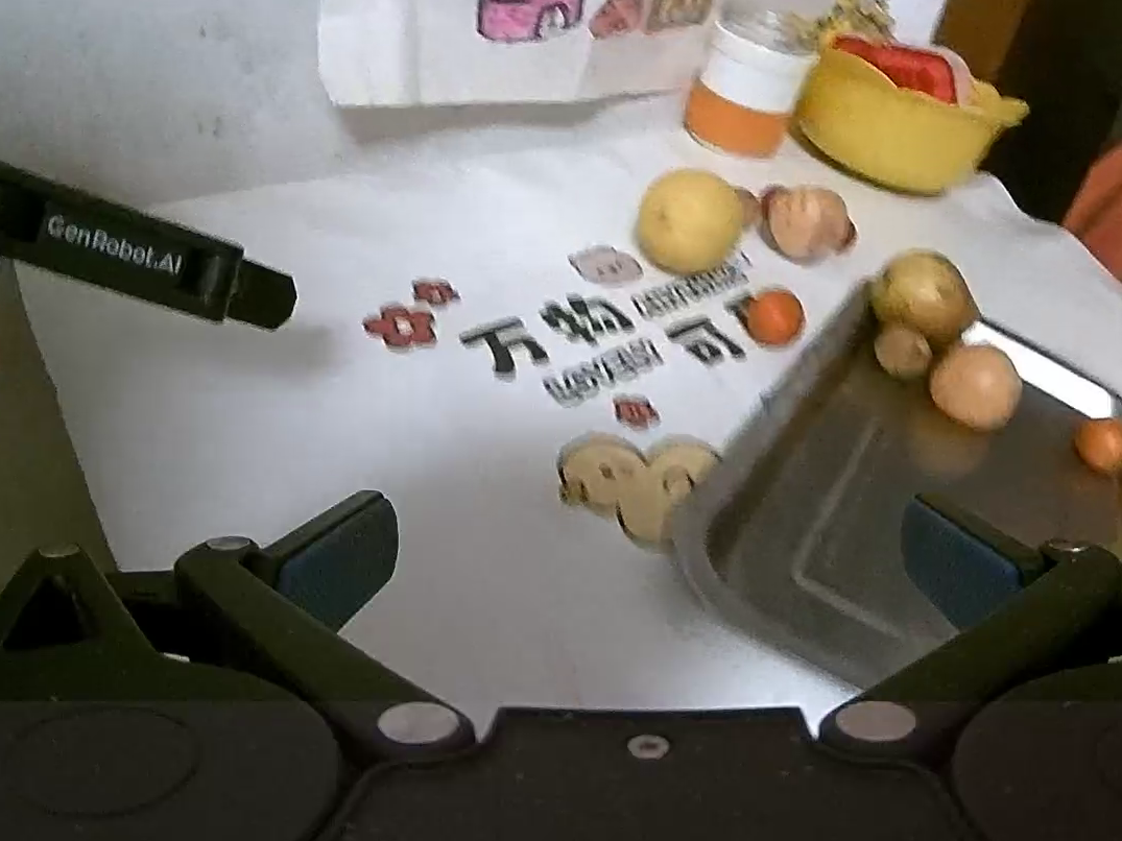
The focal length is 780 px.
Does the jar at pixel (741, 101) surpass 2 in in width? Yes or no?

Yes.

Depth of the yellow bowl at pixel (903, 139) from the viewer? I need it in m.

Around 0.579 m.

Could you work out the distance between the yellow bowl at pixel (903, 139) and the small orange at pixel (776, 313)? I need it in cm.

Around 27.3 cm.

